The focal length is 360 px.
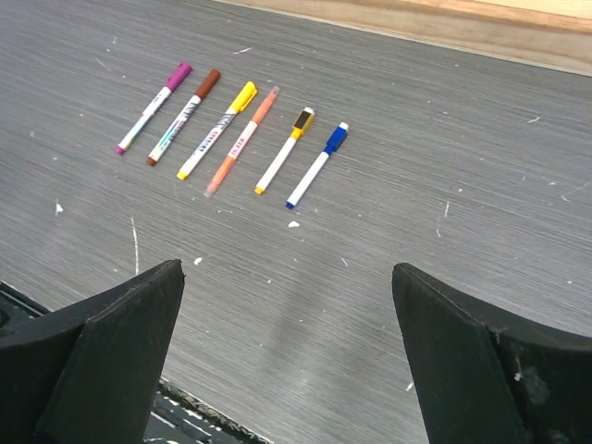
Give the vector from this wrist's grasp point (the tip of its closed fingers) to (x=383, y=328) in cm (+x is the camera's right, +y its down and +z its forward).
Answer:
(8.7, 7.7, 18.4)

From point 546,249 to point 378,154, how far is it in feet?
0.595

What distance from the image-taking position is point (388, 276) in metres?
0.347

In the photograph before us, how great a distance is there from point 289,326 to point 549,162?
0.304 m

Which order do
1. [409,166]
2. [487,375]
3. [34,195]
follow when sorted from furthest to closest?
[34,195] > [409,166] > [487,375]

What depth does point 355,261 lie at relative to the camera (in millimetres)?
356

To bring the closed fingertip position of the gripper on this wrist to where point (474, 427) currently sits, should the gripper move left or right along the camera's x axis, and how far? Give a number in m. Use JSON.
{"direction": "right", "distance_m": 0.045}

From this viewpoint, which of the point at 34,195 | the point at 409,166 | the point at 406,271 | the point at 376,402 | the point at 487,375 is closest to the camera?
the point at 487,375

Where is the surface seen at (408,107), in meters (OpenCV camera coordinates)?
(0.129, -0.130, 0.398)

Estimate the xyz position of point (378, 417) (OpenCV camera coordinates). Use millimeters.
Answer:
(76, 166, 312)

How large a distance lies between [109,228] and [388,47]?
0.384m

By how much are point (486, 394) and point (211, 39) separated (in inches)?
19.70

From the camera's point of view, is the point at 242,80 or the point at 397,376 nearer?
the point at 397,376

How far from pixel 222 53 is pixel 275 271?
11.41 inches

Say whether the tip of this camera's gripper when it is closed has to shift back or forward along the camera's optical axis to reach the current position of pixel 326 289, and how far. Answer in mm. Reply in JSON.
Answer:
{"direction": "forward", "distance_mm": 202}

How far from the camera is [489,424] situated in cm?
7.8

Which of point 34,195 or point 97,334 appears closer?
point 97,334

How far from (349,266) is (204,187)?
0.590ft

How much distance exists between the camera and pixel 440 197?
363 millimetres

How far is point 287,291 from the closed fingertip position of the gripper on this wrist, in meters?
0.212

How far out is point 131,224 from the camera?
0.402 m

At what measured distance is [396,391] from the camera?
31.6 cm

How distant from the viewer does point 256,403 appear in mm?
329

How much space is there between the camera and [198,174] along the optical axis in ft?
1.343

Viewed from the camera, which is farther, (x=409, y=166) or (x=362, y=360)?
(x=409, y=166)

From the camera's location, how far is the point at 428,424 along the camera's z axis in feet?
0.363

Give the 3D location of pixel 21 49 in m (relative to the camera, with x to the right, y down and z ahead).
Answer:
(-0.383, -0.252, 0.512)
